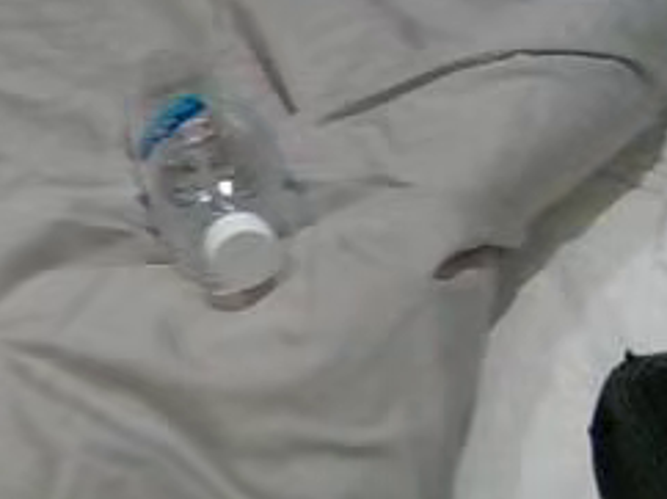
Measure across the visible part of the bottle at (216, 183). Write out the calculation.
Physical span ≈ 6.5 cm
Endpoints: (146, 211), (280, 159)
Apparent span = sqrt((280 - 146)^2 + (211 - 159)^2) = 144 px
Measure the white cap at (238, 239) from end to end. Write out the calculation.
Physical span ≈ 3.0 cm
Endpoints: (229, 213), (254, 287)
Apparent span = sqrt((254 - 229)^2 + (287 - 213)^2) = 78 px
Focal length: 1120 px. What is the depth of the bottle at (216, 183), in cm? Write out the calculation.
Distance from the camera = focal length * physical span / apparent span = 1120 * 6.5 / 144 = 50.6 cm
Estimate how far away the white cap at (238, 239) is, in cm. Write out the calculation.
Distance from the camera = focal length * physical span / apparent span = 1120 * 3.0 / 78 = 43.1 cm
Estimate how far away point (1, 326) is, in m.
0.466
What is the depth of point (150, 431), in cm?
40.9
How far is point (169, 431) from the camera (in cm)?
40.7
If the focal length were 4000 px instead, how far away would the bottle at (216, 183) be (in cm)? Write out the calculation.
Distance from the camera = focal length * physical span / apparent span = 4000 * 6.5 / 144 = 180.6 cm
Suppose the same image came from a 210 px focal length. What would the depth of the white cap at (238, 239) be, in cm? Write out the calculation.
Distance from the camera = focal length * physical span / apparent span = 210 * 3.0 / 78 = 8.1 cm
